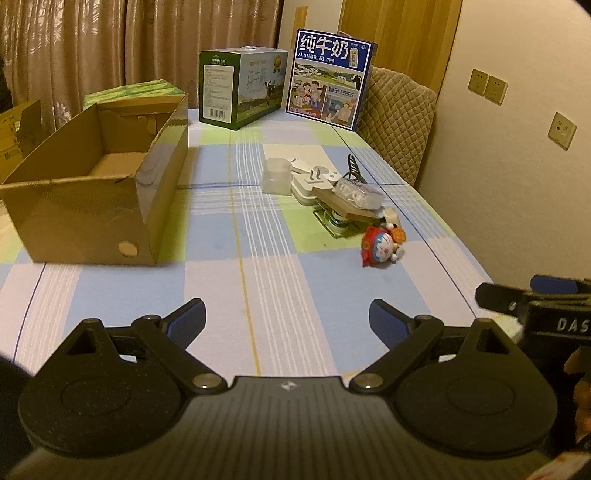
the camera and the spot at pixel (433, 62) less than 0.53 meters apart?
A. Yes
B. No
B
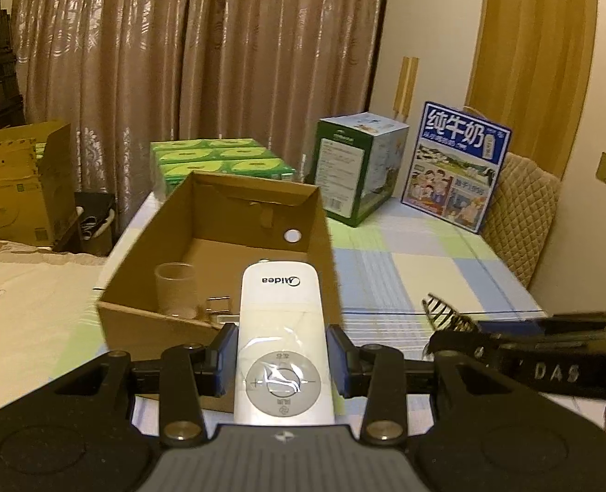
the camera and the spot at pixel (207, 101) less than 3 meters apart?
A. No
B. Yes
B
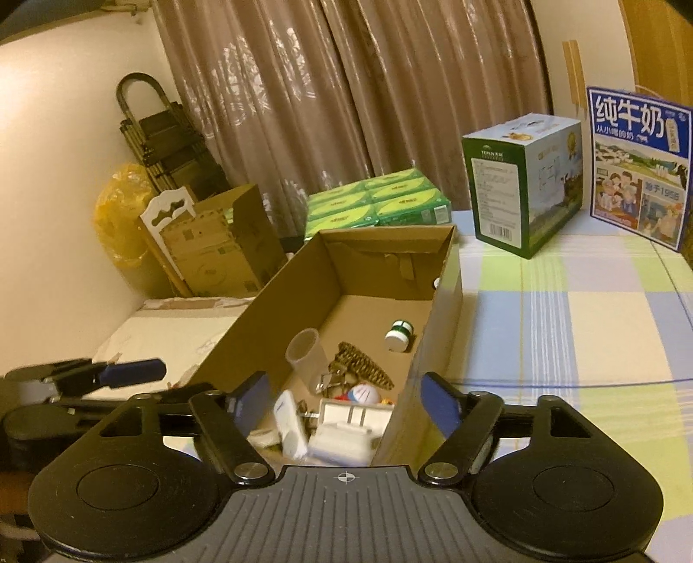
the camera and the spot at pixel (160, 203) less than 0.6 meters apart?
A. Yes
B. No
B
